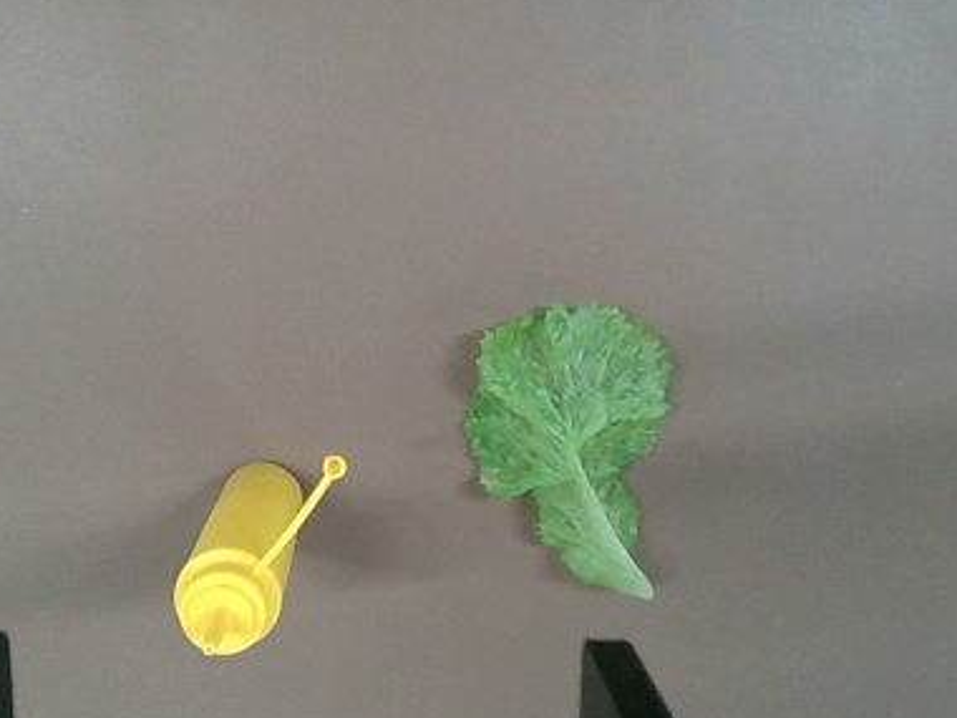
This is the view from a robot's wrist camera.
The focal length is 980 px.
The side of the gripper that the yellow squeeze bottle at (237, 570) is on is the left.
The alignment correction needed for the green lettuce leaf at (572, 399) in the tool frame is 127 millimetres right and 34 millimetres down.
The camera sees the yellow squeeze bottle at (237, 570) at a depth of 423 millimetres.
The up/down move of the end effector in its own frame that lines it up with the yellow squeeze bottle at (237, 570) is 84 millimetres down.
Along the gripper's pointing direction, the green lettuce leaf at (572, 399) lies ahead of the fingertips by 374 millimetres.
